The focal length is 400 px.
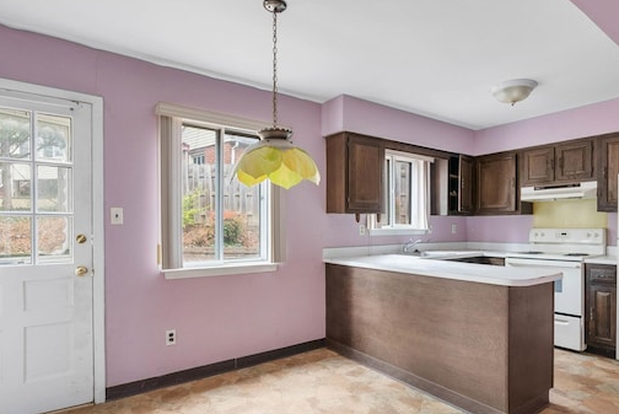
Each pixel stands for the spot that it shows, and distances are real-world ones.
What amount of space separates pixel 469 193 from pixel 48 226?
4.36 meters

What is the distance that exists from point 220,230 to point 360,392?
1.75m

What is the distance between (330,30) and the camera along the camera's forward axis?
2.54 m

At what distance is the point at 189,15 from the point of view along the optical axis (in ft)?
7.96

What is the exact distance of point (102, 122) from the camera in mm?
2898

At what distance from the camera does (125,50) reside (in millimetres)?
2950

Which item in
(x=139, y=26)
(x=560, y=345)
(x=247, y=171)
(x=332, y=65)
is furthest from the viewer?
(x=560, y=345)

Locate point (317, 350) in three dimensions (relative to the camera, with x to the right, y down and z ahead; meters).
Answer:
(0.08, 1.41, 3.81)

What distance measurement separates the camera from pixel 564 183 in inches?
158

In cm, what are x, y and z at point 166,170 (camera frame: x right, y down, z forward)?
(-106, -27, 308)

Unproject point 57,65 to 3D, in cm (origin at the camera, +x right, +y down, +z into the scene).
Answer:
(-164, -92, 278)

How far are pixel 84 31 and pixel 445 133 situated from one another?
11.8ft

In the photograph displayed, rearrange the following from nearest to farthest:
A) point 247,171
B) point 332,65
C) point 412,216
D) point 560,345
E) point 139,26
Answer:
1. point 247,171
2. point 139,26
3. point 332,65
4. point 560,345
5. point 412,216

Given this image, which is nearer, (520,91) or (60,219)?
(60,219)

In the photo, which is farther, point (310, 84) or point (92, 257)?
point (310, 84)

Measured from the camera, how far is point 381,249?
434 cm

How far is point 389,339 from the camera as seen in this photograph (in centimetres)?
314

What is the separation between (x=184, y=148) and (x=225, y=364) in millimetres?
1818

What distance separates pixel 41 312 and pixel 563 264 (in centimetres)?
432

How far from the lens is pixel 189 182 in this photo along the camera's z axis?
3.35 metres

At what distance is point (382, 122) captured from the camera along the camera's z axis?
13.2 ft

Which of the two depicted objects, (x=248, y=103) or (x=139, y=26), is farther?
(x=248, y=103)

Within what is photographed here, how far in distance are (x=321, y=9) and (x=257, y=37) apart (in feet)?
1.82
